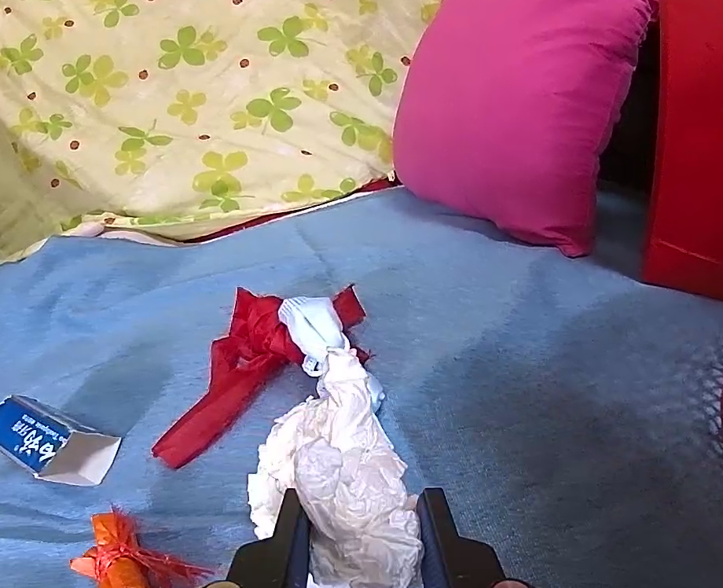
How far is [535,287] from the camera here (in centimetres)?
36.8

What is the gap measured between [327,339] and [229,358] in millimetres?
139

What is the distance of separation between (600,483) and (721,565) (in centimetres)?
7.5

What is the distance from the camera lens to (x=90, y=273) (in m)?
0.55

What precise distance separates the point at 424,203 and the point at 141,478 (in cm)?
49.6

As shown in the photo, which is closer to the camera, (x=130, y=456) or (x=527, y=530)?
(x=527, y=530)

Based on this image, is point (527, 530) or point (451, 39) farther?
point (451, 39)

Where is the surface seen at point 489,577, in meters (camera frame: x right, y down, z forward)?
(0.024, 0.051, 0.075)

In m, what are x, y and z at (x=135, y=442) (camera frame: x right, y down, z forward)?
(-0.158, 0.098, 0.298)

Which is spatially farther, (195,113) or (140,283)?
(195,113)

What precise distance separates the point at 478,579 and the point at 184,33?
1006 mm

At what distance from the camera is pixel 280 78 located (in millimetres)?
860

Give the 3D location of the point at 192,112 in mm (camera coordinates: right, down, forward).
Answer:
(-316, -358, 839)

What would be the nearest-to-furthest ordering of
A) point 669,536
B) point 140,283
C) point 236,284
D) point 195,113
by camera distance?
point 669,536
point 236,284
point 140,283
point 195,113

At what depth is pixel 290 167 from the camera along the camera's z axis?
2.655ft

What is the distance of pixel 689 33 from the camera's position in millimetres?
237

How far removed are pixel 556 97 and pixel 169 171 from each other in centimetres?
62.9

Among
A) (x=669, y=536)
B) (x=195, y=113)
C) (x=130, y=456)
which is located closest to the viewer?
(x=669, y=536)

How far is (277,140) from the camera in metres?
0.83

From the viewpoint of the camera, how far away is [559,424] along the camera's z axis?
0.24 meters

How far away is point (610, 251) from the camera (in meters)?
0.41

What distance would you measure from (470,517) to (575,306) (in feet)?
0.67

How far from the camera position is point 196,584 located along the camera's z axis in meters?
0.19
